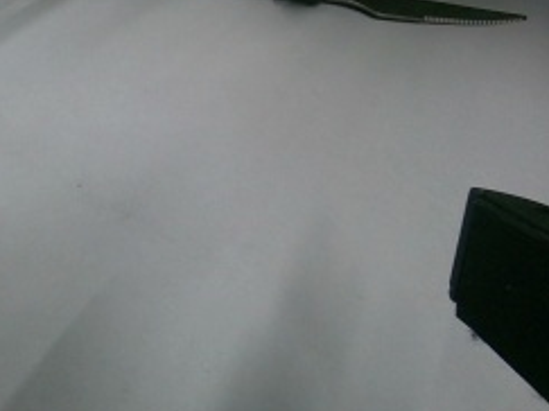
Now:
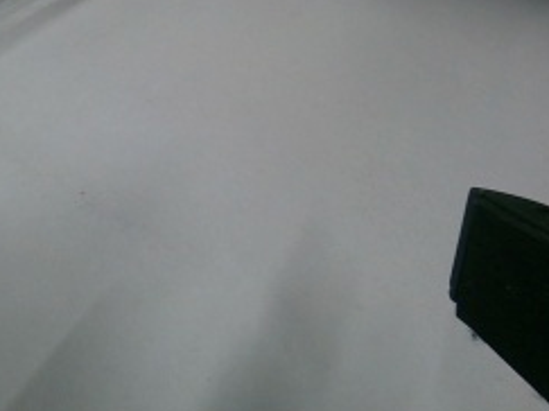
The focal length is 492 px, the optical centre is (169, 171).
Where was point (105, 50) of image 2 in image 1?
[102, 41]
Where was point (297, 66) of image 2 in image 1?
[297, 54]
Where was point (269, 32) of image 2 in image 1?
[269, 20]
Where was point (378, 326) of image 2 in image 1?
[381, 316]
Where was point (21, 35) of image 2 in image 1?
[17, 26]
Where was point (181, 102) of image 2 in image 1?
[180, 92]
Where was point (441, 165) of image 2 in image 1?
[445, 152]
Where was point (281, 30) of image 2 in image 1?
[281, 17]
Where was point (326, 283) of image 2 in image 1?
[328, 273]
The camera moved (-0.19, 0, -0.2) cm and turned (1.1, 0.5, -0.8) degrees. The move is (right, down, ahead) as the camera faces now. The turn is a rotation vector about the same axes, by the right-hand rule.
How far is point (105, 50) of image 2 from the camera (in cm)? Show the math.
In image 1: (102, 41)
Lens distortion: small
Without the rotation = (102, 41) rotated by (-1.1, -0.5, 0.8) degrees = (100, 50)
Parallax in x = 100 - 105 = -5 px, too small to triangulate
Estimated depth ≈ 20.5 cm
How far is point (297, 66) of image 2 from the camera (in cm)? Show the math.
In image 1: (297, 54)
Lens distortion: small
Without the rotation = (297, 54) rotated by (-1.1, -0.5, 0.8) degrees = (293, 66)
Parallax in x = 293 - 297 = -4 px, too small to triangulate
Estimated depth ≈ 21.9 cm
